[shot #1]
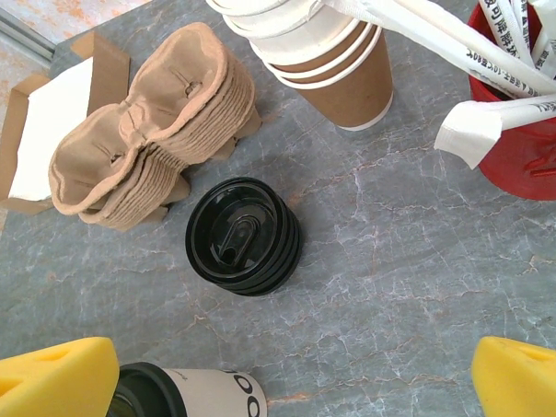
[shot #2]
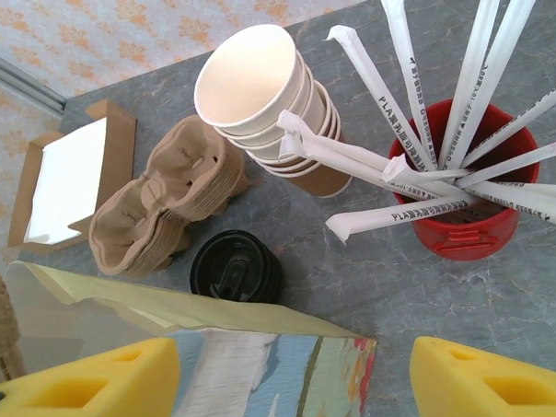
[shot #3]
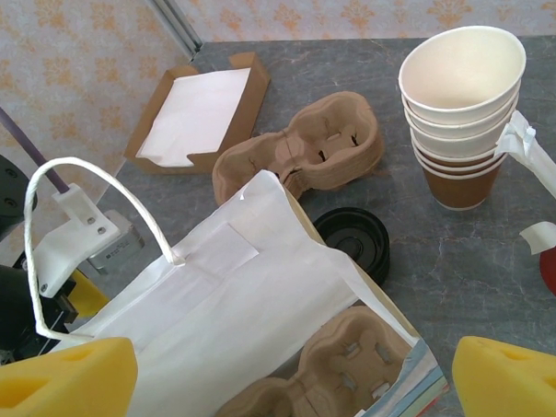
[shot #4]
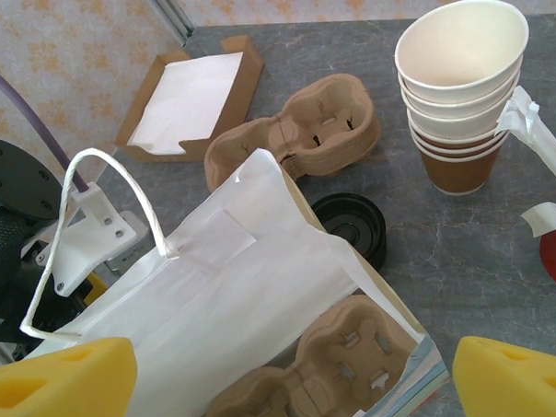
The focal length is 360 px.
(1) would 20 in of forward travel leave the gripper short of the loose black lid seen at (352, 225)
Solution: nope
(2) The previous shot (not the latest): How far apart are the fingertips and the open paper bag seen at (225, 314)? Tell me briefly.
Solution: roughly 6.8 in
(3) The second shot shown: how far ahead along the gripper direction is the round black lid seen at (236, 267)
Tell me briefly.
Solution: About 10.0 in, forward only.
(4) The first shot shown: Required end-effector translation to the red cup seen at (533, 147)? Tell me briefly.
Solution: You'd move 4.6 in right, 1.1 in up and 4.0 in forward.
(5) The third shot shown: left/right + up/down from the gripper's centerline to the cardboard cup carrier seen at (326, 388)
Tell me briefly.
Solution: 1.2 in right and 8.5 in down, then it's aligned.
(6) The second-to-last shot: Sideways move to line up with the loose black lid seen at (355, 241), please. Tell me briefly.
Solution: 2.7 in right, approximately.
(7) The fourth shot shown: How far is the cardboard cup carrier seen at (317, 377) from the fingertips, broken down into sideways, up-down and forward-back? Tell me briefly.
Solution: It needs 0.9 in right, 8.0 in down and 6.4 in forward.
